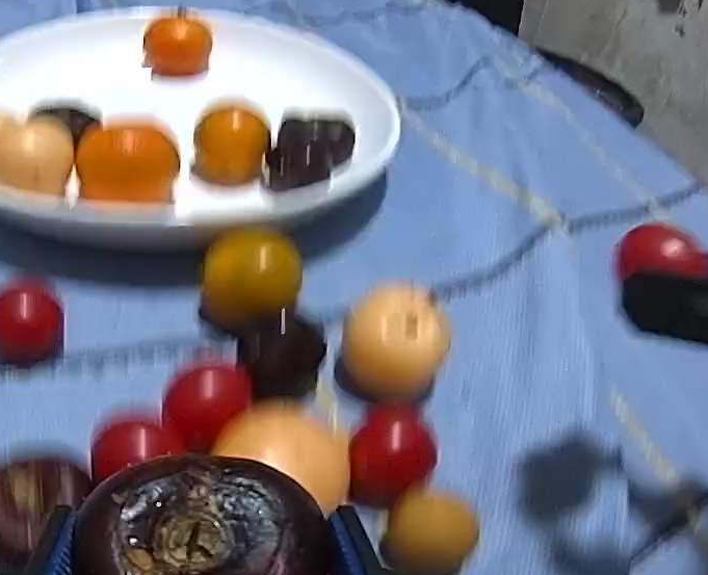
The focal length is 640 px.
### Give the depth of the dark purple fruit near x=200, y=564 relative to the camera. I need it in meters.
0.096

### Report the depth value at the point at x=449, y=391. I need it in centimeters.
25.1

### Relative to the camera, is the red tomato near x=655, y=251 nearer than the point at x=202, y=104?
yes

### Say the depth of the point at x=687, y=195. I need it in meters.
0.424

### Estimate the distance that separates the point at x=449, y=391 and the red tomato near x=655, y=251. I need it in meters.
0.110

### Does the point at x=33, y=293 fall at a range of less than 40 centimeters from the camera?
yes

